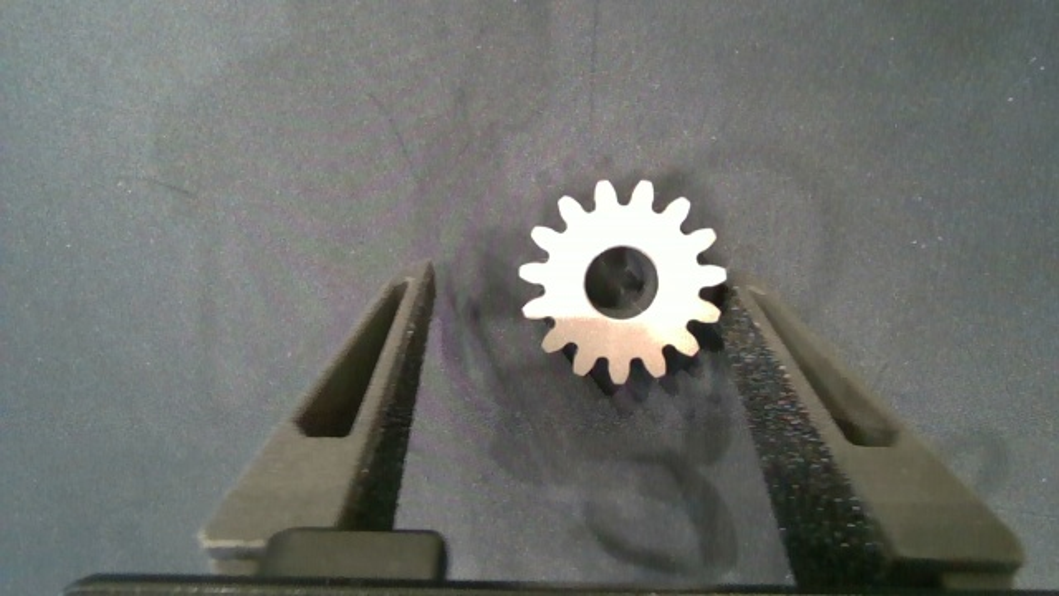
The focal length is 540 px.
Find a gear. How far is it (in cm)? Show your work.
Pixel: (619, 225)
Edges: (530, 282), (722, 282)
Apparent size = 722 - 530 = 192 px
Physical size ≈ 3.9 cm
Depth = focal length * physical size / apparent size = 540 * 3.9 / 192 = 11.0 cm
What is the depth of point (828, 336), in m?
0.14
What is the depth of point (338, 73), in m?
0.14
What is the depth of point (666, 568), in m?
0.14
